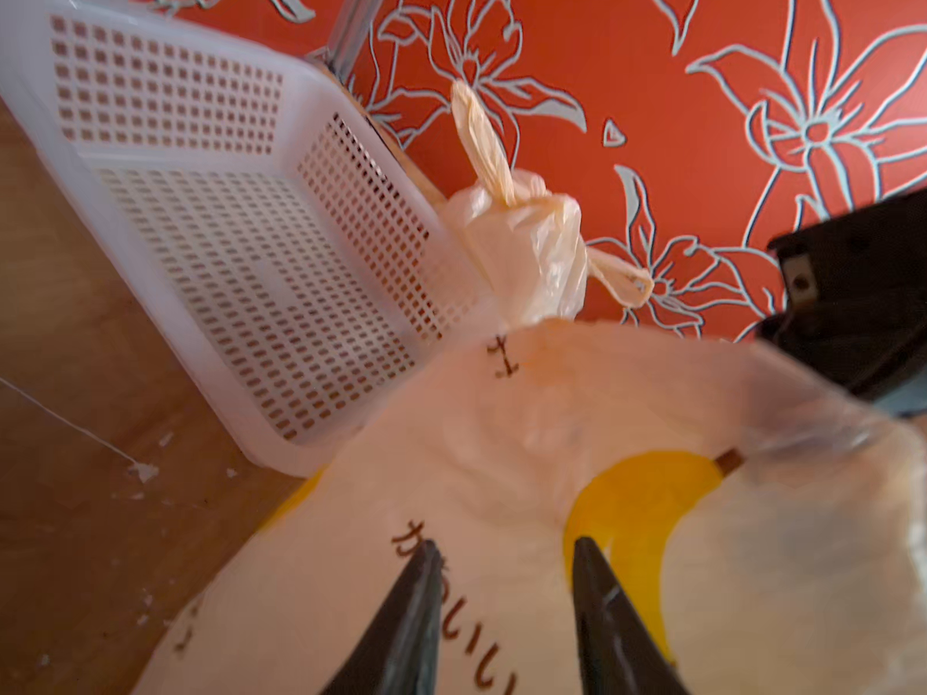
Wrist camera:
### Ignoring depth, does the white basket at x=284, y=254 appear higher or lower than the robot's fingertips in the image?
In the image, the white basket at x=284, y=254 appears higher than the robot's fingertips.

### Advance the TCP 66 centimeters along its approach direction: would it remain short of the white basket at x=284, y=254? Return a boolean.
false

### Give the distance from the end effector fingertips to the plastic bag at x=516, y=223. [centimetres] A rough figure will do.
Something like 34 centimeters.

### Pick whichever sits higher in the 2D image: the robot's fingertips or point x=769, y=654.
The robot's fingertips are higher in the 2D image.

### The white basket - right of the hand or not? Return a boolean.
false

